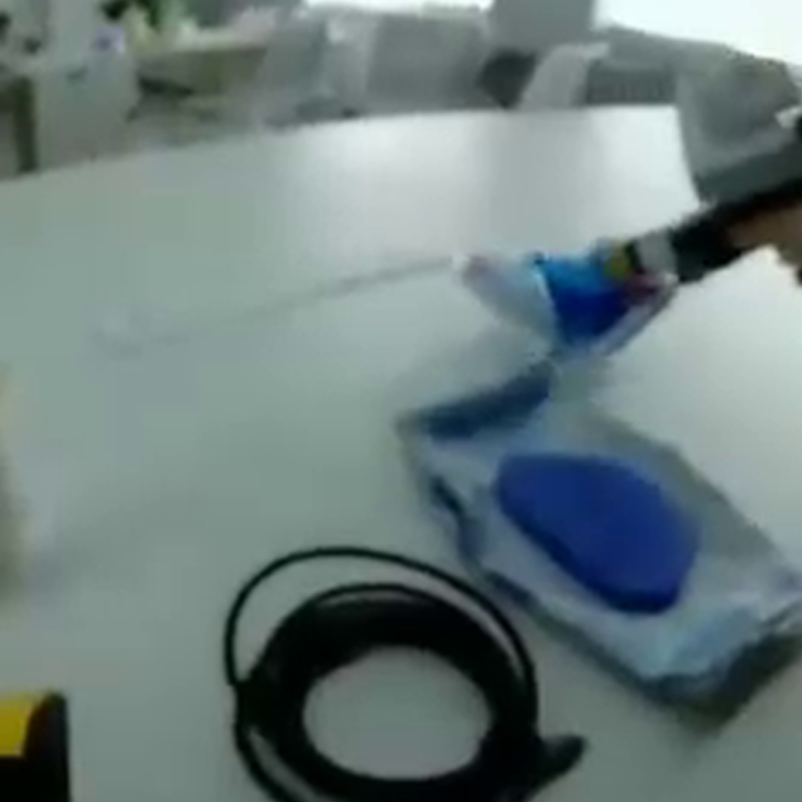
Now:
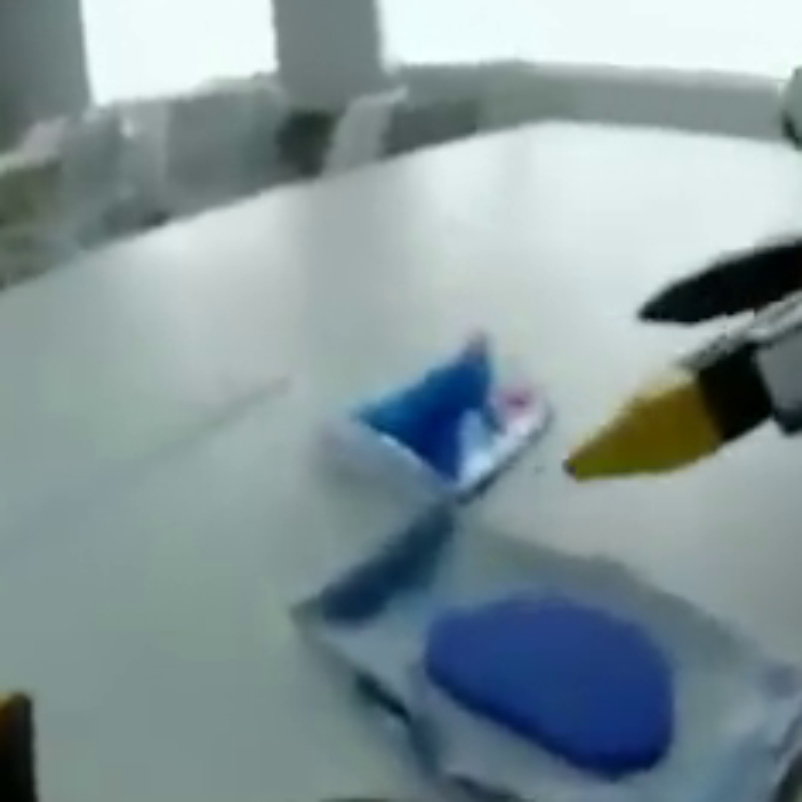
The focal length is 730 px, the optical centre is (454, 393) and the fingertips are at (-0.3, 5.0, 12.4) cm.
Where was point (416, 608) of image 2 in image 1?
[498, 442]
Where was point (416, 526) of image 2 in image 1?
[517, 383]
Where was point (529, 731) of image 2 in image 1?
[561, 557]
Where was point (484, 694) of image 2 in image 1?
[533, 518]
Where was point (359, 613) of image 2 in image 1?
[448, 434]
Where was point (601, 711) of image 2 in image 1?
[624, 557]
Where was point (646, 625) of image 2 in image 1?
[687, 506]
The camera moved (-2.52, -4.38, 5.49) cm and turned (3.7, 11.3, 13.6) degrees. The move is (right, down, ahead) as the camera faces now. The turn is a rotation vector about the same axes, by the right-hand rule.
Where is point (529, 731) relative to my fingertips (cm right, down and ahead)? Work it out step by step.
In image 1: (561, 557)
Lens distortion: too large to triangulate
Depth: about 25.3 cm
Right of the camera: about 2.8 cm
Down from the camera: about 12.8 cm
From the fingertips = (right, down, depth) - fingertips = (2.8, 12.8, 25.3) - (-0.3, 5.0, 12.4) = (3.1, 7.8, 12.9) cm
Would closing now pinch that exact spot? no
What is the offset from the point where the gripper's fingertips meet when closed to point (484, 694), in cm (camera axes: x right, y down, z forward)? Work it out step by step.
In image 1: (533, 518)
Lens distortion: too large to triangulate
Depth: about 26.8 cm
Right of the camera: about 1.2 cm
Down from the camera: about 11.8 cm
From the fingertips = (right, down, depth) - fingertips = (1.2, 11.8, 26.8) - (-0.3, 5.0, 12.4) = (1.5, 6.8, 14.4) cm
Would closing now pinch that exact spot? no
